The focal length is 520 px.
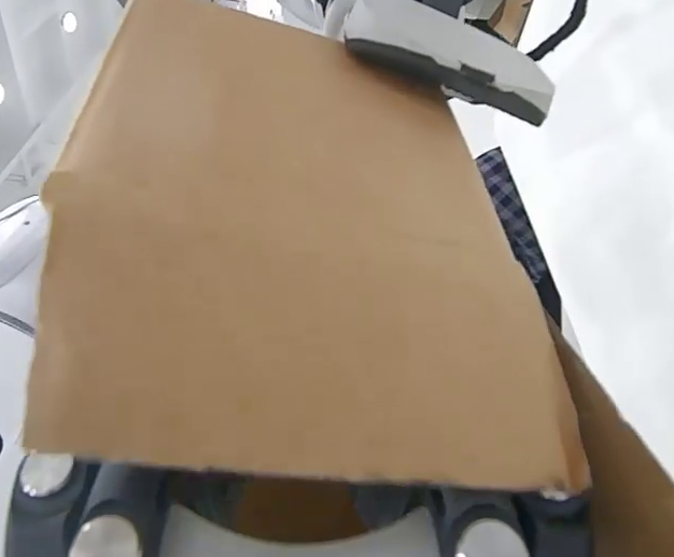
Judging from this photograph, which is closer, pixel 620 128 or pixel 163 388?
pixel 163 388

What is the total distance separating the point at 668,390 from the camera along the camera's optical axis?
342 mm

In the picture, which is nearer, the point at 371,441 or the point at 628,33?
the point at 371,441

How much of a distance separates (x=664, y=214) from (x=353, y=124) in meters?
0.333

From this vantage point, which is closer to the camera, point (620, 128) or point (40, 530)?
point (40, 530)

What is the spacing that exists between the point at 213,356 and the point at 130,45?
65 mm

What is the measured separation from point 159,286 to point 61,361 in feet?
0.047

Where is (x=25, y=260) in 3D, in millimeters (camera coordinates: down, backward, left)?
(-16, -490, 311)

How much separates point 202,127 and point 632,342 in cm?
38.5

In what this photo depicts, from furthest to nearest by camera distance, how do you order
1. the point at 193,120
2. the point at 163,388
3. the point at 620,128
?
the point at 620,128 > the point at 193,120 > the point at 163,388

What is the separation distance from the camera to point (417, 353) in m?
0.074

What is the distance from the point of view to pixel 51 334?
0.061 metres

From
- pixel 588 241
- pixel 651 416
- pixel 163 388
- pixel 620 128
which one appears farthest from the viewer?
pixel 588 241

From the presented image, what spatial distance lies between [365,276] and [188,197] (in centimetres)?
2.9

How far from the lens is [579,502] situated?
0.074 m

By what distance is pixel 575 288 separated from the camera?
458mm

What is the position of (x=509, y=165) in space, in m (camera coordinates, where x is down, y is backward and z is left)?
(-0.133, -0.604, -0.202)

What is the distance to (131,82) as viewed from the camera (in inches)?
3.39

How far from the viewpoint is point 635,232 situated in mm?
378

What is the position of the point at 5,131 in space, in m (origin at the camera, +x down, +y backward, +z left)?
(-1.455, -4.870, 3.411)

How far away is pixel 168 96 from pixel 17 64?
6.077m

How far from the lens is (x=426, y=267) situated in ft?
0.272

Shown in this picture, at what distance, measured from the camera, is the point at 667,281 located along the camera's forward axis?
0.345 meters
